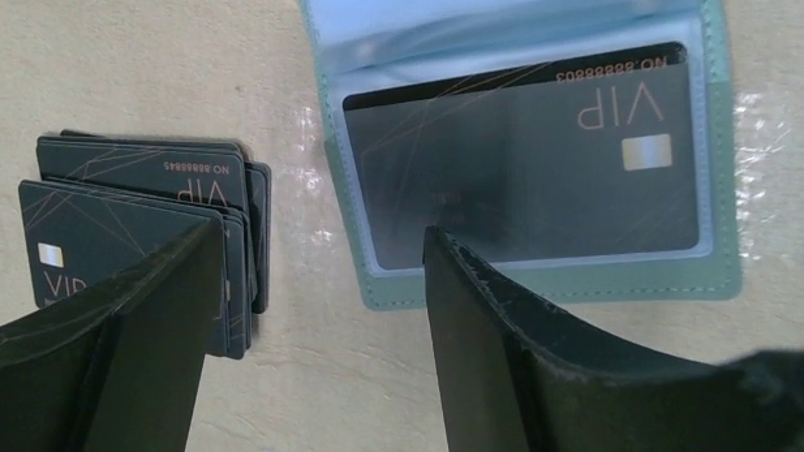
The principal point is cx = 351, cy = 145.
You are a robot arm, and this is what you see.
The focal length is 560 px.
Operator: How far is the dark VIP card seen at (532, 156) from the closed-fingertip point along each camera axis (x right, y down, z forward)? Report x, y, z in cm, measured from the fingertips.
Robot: [5.5, -2.1, -0.2]
